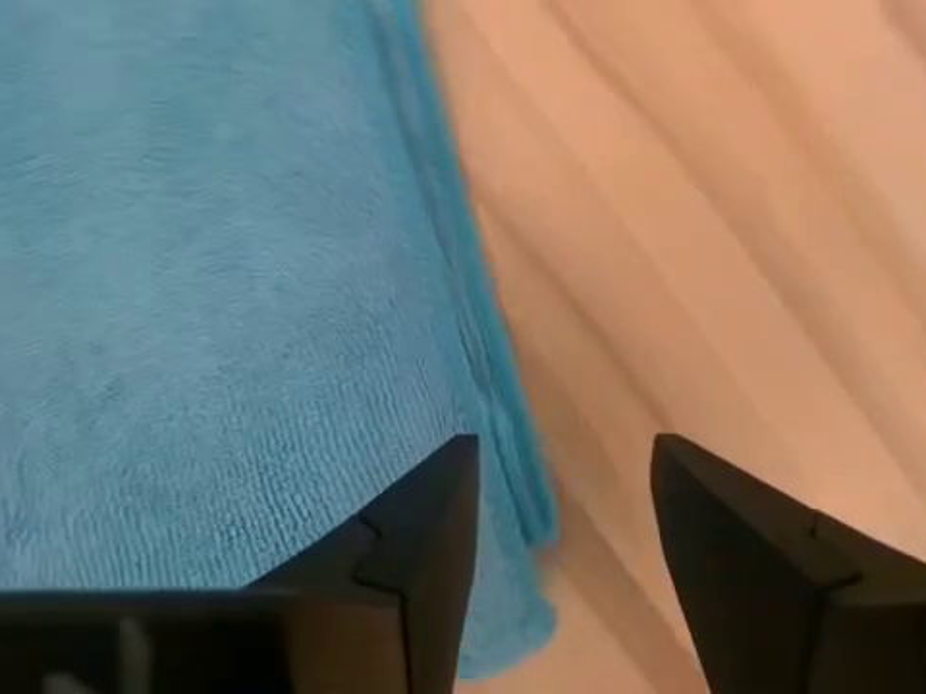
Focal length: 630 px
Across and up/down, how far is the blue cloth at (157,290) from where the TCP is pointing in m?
0.096 metres left, 0.017 metres up

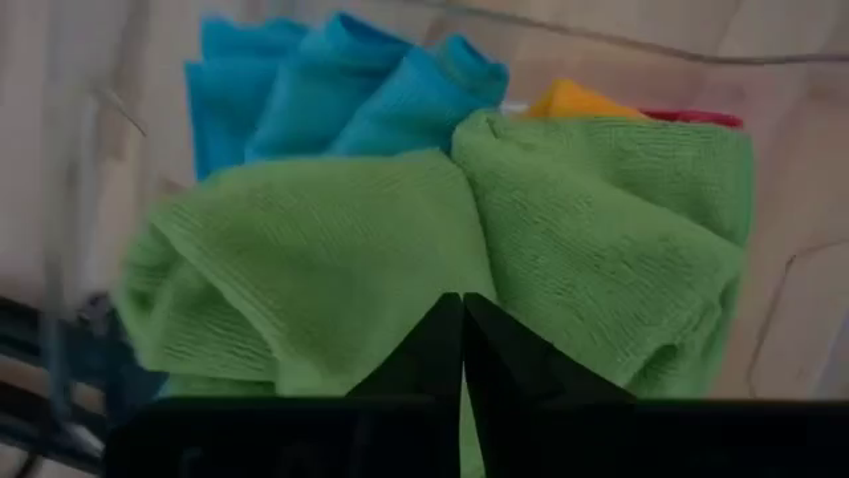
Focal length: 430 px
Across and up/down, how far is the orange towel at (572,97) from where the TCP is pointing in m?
0.045 metres right, 0.052 metres up

